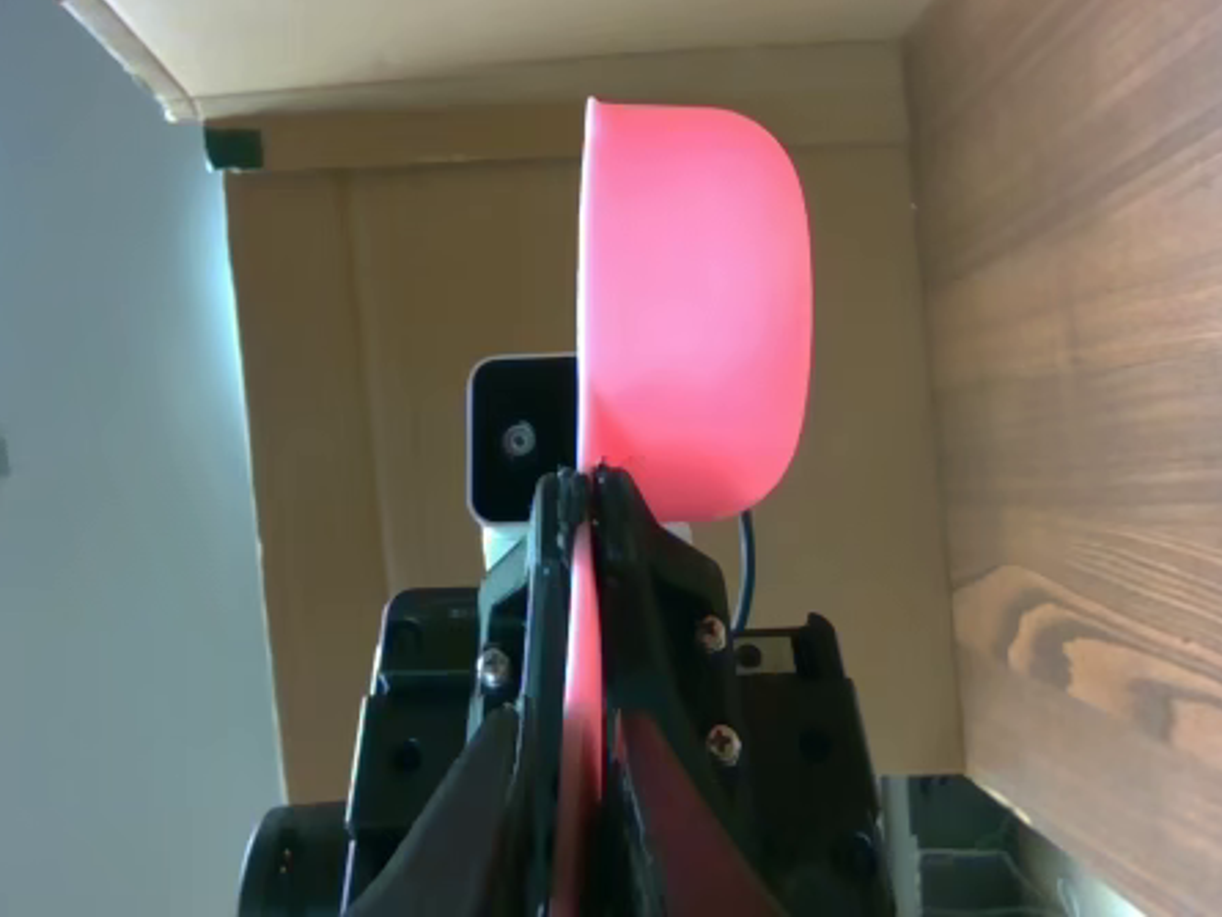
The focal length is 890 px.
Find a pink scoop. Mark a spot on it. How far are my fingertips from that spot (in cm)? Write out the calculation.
Where the fingertips would meet: at (568, 748), depth ≈ 9.5 cm
Pink scoop: at (693, 201), depth ≈ 13.0 cm
Forward = object depth - fingertip depth = 13.0 - 9.5 = 3.5 cm
Right of the fingertips ≈ 1.8 cm
Down from the fingertips ≈ -6.7 cm
Total distance = √(forward² + right² + down²) = √(3.5² + 1.8² + (-6.7)²) = 7.8 cm
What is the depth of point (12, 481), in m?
2.280
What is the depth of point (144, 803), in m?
2.347
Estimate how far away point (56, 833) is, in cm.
234.3
